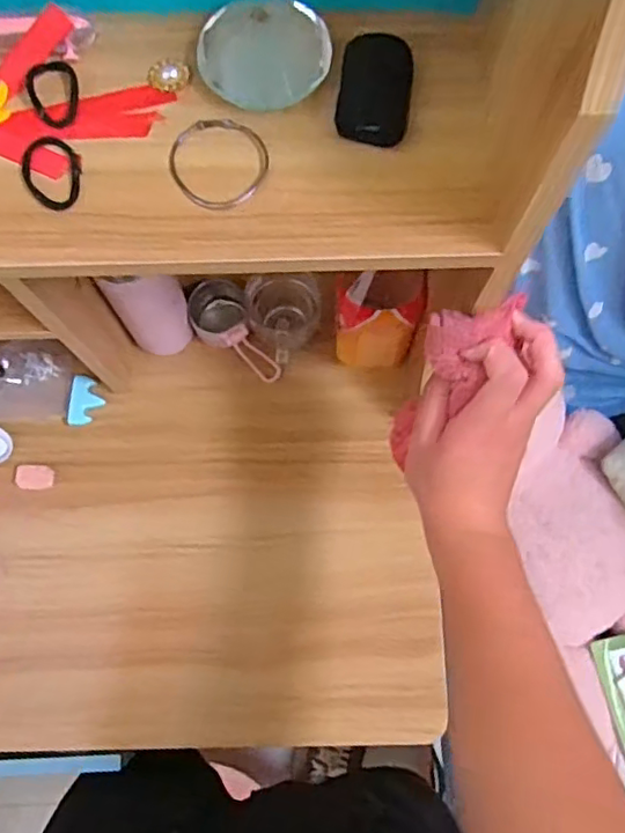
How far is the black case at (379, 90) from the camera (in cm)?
38.6
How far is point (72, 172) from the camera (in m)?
0.386
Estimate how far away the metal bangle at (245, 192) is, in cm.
38.9
